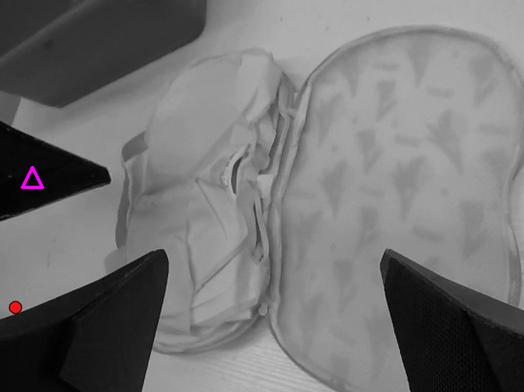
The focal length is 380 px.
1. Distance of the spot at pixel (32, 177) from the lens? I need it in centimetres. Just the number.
25.2
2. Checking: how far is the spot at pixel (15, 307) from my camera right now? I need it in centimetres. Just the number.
54.7
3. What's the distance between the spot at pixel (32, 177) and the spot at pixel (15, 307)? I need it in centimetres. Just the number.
39.7
